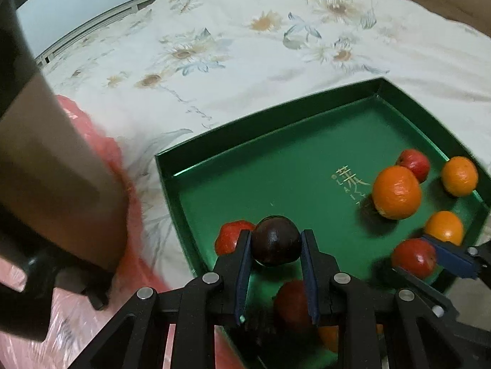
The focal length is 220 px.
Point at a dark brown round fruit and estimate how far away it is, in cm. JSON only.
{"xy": [276, 242], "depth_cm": 10.6}
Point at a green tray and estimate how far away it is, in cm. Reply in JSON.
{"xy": [308, 159], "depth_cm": 20.6}
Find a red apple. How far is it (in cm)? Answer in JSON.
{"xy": [412, 159], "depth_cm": 17.1}
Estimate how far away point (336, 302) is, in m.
0.069
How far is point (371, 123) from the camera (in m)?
0.241
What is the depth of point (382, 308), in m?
0.063
